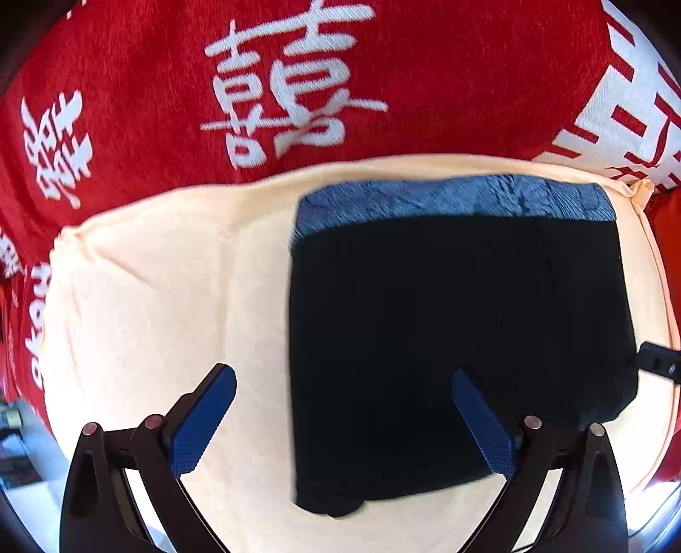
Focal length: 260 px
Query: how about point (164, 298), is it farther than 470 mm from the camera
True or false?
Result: false
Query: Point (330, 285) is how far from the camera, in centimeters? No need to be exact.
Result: 15
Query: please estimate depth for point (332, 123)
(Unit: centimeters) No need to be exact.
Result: 18
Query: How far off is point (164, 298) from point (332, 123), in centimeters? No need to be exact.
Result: 25
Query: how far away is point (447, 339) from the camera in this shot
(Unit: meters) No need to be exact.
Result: 0.13
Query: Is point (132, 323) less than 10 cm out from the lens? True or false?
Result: false
